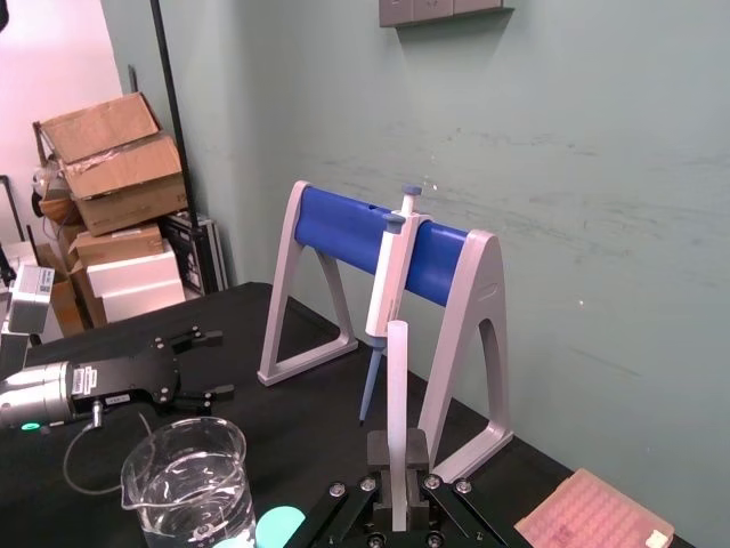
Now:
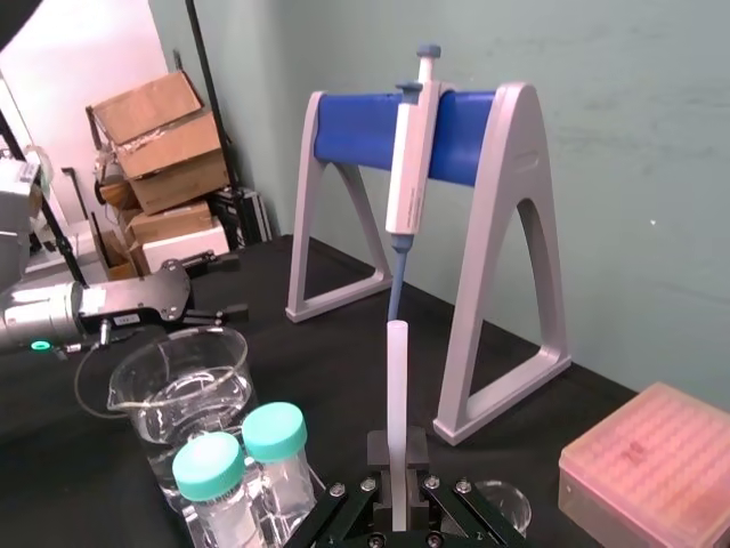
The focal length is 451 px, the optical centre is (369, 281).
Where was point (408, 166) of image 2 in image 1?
[389, 282]
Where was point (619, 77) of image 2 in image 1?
[558, 180]
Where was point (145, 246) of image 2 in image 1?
[89, 268]
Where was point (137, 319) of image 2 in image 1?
[127, 398]
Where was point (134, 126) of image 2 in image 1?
[85, 145]
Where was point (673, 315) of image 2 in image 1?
[594, 381]
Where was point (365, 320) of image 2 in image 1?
[335, 385]
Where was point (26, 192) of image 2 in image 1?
[47, 300]
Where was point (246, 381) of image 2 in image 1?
[244, 472]
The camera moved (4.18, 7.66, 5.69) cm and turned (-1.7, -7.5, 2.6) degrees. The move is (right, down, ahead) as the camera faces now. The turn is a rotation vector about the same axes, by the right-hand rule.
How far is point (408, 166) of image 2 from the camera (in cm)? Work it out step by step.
Same point in image 1: (389, 282)
Lens distortion: small
Without the rotation = (389, 282) rotated by (1.7, 7.5, -2.6) degrees = (449, 266)
Disparity in y = 266 - 166 = 100 px
Pixels from centre = 266 - 281 = -15 px
Depth = (focal length * move down - pixels from centre * move ahead) / disparity = (451 * 7.66 - (-15) * 5.69) / 100 = (3454.66 - (-85.35)) / 100 = 3540.01 / 100 = 35.4 cm
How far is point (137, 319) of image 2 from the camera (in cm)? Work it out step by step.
Same point in image 1: (127, 398)
Lens distortion: small
Without the rotation = (127, 398) rotated by (1.7, 7.5, -2.6) degrees = (205, 386)
Disparity in x = 205 - 137 = 68 px
Pixels from centre = 205 - 369 = -164 px
Depth = (focal length * move right - pixels from centre * move ahead) / disparity = (451 * 4.18 - (-164) * 5.69) / 68 = (1885.18 - (-933.16)) / 68 = 2818.34 / 68 = 41.4 cm
